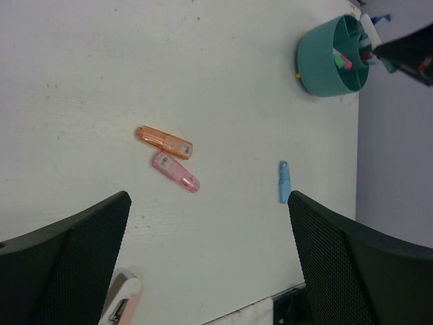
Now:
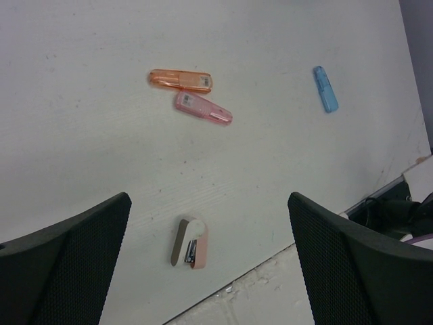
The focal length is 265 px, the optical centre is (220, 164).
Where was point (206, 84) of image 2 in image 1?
[186, 152]
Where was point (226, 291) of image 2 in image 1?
out of view
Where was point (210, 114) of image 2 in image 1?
[181, 179]
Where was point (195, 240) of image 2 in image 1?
[127, 300]
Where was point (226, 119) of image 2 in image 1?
[194, 187]
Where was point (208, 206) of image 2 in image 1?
[149, 265]
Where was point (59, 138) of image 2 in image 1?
[27, 163]
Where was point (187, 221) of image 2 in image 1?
[125, 278]
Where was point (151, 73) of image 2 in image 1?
[141, 128]
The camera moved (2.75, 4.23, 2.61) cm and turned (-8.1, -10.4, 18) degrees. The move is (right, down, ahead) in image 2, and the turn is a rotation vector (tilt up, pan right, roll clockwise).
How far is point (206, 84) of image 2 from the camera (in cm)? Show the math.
Match in image 1: (186, 152)
Lens distortion: small
With the camera's turn undone = (186, 152) rotated by (8.1, 10.4, -18) degrees = (225, 118)
Shift in y = 118 - 84 = 34 px
Pixels from centre = 118 - 164 = -46 px
Depth = (focal length * move down - pixels from centre * move ahead) / shift = (265 * 4.23 - (-46) * 2.61) / 34 = (1120.95 - (-120.06)) / 34 = 1241.01 / 34 = 36.5 cm
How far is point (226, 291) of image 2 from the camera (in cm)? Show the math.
Match in image 1: out of view, so can't triangulate
Depth by eye: about 37.4 cm
